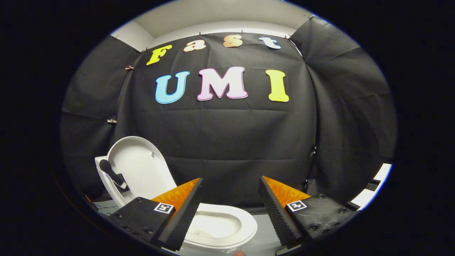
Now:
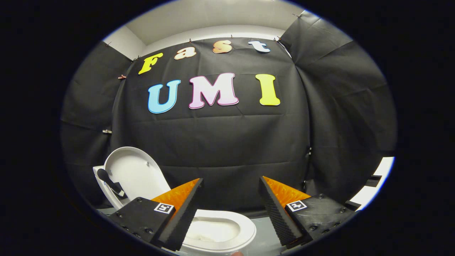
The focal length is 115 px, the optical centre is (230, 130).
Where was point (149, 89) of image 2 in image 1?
[157, 80]
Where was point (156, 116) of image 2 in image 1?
[163, 107]
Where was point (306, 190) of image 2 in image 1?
[307, 190]
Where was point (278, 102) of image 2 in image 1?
[287, 99]
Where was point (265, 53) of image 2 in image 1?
[276, 50]
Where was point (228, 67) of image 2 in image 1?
[238, 61]
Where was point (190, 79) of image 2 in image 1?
[199, 71]
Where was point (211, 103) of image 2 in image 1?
[220, 95]
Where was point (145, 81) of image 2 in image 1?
[153, 72]
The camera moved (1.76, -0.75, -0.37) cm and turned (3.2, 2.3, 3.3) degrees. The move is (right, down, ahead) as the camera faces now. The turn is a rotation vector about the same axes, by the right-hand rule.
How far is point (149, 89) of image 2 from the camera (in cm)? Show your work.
Match in image 1: (157, 80)
Lens distortion: too large to triangulate
Estimated depth ≈ 76.5 cm
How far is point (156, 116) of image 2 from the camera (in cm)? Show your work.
Match in image 1: (163, 107)
Lens distortion: too large to triangulate
Estimated depth ≈ 76.1 cm
